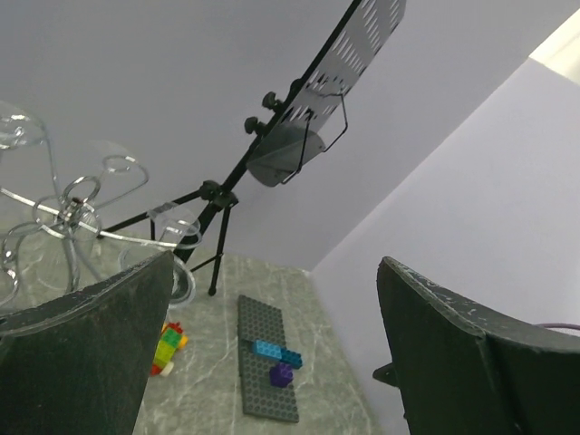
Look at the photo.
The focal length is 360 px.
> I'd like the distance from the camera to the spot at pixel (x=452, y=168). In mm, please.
approx. 964 mm
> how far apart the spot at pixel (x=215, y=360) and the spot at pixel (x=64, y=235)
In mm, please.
approx. 488 mm
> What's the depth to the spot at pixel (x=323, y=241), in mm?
approx. 1141 mm
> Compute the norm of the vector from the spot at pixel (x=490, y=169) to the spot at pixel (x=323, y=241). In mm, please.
approx. 509 mm
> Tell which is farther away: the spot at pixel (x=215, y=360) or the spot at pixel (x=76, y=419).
the spot at pixel (x=215, y=360)
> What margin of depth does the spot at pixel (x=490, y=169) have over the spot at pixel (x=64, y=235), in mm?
approx. 582 mm
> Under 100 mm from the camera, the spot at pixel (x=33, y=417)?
yes
